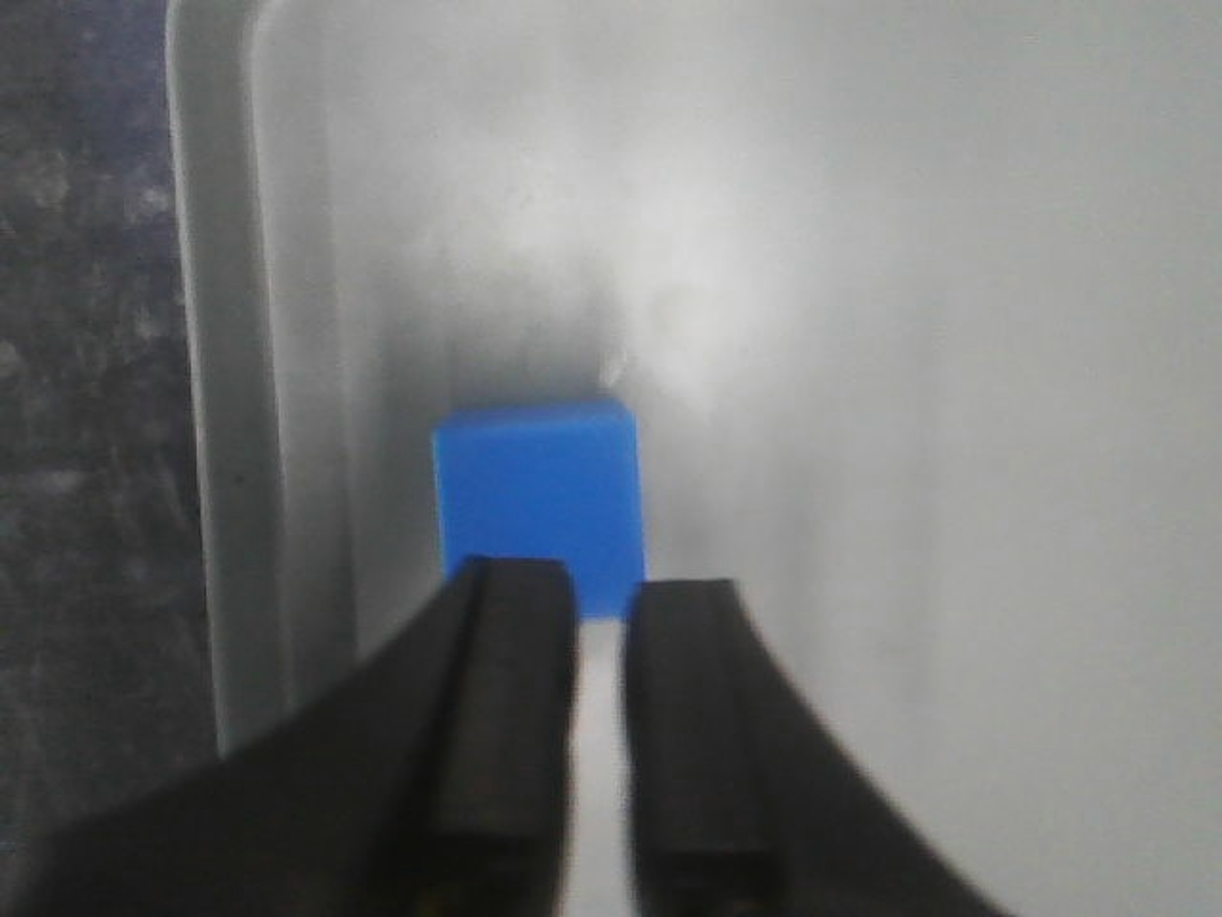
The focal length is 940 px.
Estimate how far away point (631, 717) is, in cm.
8.6
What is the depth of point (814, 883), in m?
0.06
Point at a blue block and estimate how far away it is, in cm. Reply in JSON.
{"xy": [537, 482], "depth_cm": 15.6}
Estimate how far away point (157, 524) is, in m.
0.19
